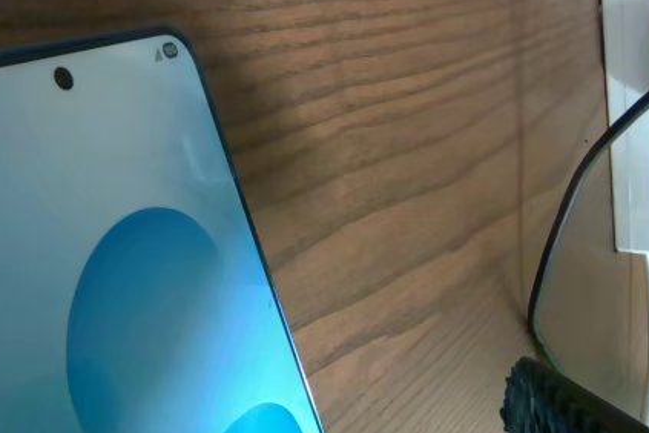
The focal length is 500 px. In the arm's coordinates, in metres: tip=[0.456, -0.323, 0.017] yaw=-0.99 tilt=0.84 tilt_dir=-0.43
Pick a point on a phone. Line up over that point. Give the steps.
Phone: pixel (40, 290)
Where the gripper would land: (210, 347)
Offset right in the picture ≈ -0.036 m
Offset up in the picture ≈ 0.018 m
Picture right, in the arm's axes = (cos(yaw), sin(yaw)) = (cos(-0.99), sin(-0.99)) = (0.549, -0.836)
Picture up, in the arm's axes = (-sin(yaw), cos(yaw)) = (0.836, 0.549)
Move = offset right × picture right + offset up × picture up = -0.036 × (0.549, -0.836) + 0.018 × (0.836, 0.549) = (-0.005, 0.040) m
Goal = tip + move = (0.456, -0.323) + (-0.005, 0.040) = (0.451, -0.283) m
Distance to move = √((-0.005)² + 0.040²) = 0.040 m
Lined up to begin with (within 0.02 m)? 0.040 ≥ 0.02, so no
